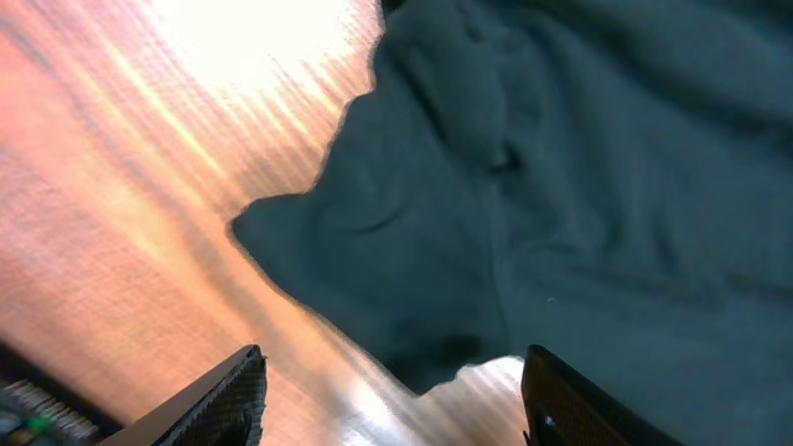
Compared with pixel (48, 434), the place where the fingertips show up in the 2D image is higher.
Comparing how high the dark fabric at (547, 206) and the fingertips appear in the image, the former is higher.
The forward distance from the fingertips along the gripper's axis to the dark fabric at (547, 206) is 14.2 cm.
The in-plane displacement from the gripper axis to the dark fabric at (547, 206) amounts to 8.7 cm right and 2.1 cm down.
